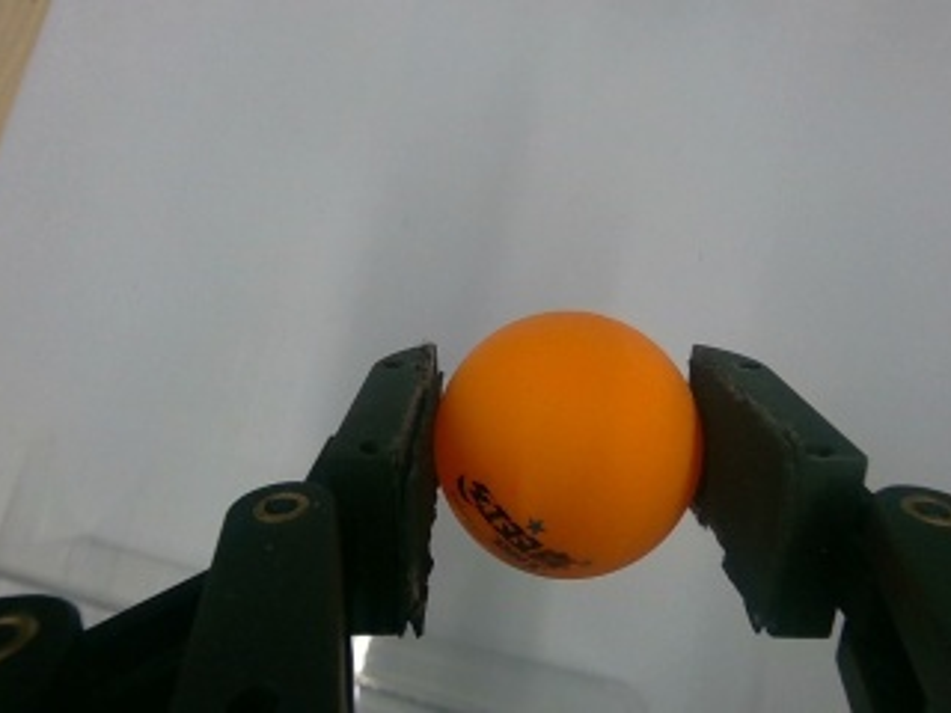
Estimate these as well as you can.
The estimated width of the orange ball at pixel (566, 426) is 33 millimetres.
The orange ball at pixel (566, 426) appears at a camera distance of 73 millimetres.
